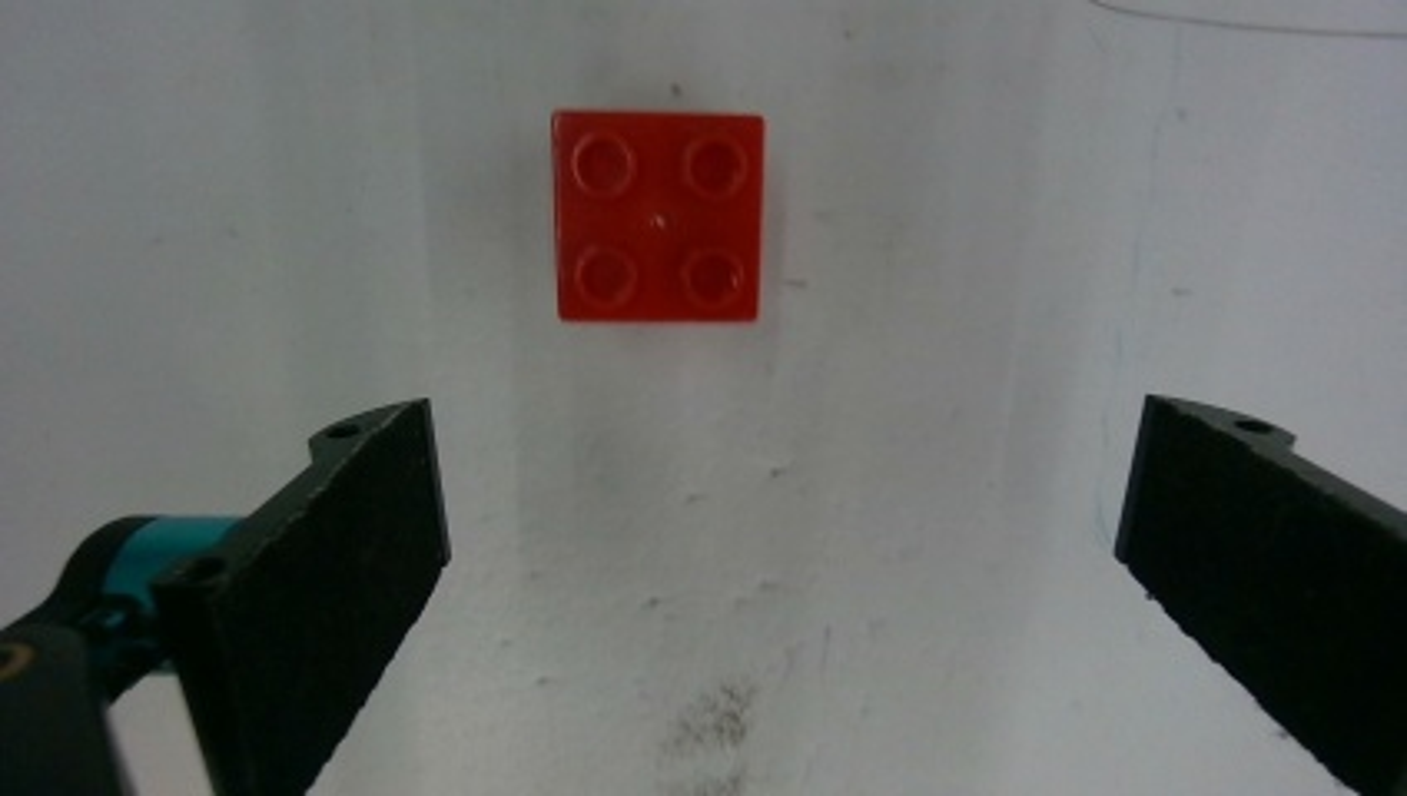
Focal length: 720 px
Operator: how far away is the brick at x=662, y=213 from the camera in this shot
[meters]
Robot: 0.127 m.
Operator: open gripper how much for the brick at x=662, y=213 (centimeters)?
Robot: 3.6 cm.
